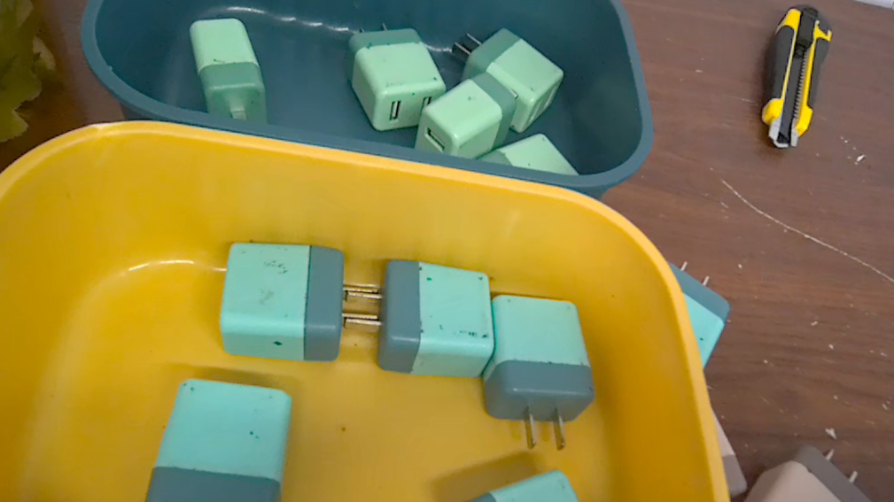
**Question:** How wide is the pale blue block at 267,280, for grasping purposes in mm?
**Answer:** 32

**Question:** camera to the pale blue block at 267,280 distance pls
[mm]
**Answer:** 237

